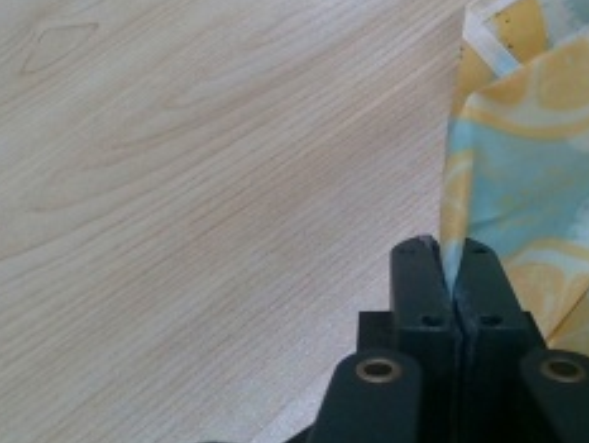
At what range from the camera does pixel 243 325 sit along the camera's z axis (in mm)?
159

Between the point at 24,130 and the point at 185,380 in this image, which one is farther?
the point at 24,130

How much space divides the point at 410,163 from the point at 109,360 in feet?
0.346

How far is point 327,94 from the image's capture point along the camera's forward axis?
18.7 cm

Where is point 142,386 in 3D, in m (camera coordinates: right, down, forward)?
(-0.041, 0.046, 0.157)

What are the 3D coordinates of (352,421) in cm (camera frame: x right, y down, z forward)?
(0.7, 2.3, 6.1)

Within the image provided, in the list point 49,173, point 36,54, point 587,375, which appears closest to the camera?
point 587,375

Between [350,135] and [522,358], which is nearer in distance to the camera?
[522,358]

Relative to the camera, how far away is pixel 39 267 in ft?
0.589

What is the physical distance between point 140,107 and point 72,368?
0.287ft

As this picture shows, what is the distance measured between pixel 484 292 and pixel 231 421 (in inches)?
3.55

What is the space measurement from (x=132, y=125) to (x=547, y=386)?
165 mm

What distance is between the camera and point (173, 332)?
0.162 metres

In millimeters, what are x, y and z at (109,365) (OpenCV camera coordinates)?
(-51, 41, 162)

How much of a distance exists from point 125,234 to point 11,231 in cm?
3.7

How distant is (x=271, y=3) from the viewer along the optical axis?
208 mm

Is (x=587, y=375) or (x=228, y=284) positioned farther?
(x=228, y=284)

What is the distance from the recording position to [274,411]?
5.79 inches

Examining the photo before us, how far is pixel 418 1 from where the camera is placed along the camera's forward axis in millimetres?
197

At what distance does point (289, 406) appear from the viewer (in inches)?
5.78

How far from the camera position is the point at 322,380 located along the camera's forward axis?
0.485ft

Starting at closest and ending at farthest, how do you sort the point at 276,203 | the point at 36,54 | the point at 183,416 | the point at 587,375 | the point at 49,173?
the point at 587,375, the point at 183,416, the point at 276,203, the point at 49,173, the point at 36,54
